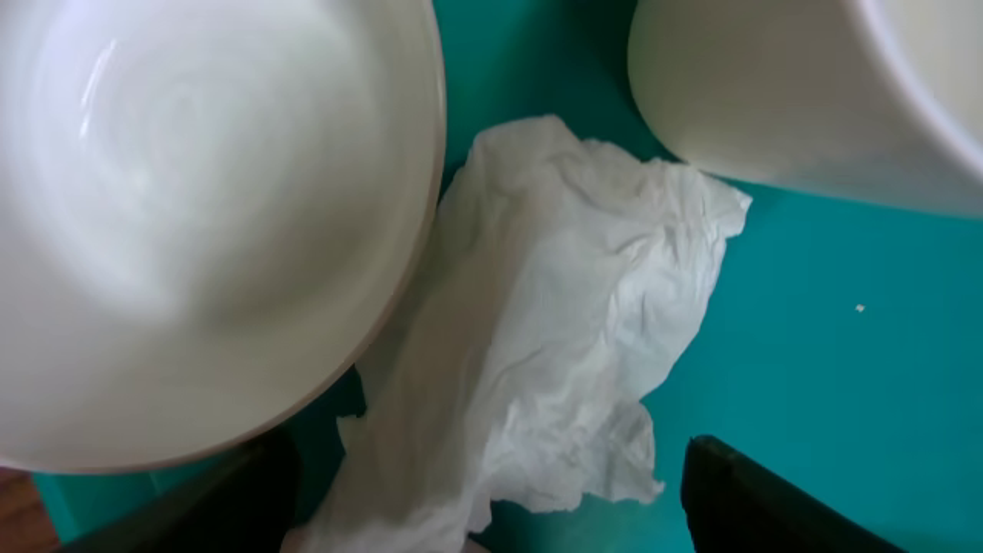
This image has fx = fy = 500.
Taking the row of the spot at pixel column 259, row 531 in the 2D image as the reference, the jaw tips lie above it.
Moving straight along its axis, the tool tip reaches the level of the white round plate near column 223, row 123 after 5.3 centimeters.
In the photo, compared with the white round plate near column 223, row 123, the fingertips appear lower.
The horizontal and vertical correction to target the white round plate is 6.4 centimeters left and 5.3 centimeters up.
